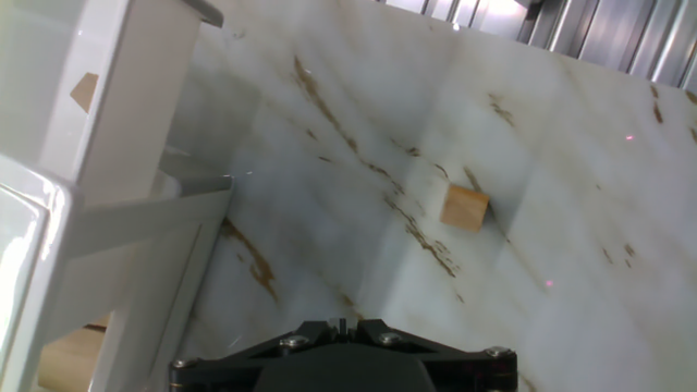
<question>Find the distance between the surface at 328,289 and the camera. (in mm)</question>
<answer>433 millimeters</answer>
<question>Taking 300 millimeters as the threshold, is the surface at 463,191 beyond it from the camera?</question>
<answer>yes</answer>
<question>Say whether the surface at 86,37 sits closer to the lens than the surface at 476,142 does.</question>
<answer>yes</answer>
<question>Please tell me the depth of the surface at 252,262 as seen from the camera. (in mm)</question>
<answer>443 millimeters</answer>
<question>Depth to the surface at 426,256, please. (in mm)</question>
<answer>417 millimeters</answer>
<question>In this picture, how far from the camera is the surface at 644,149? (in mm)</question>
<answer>383 millimeters</answer>
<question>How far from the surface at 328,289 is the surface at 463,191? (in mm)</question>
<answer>147 millimeters</answer>
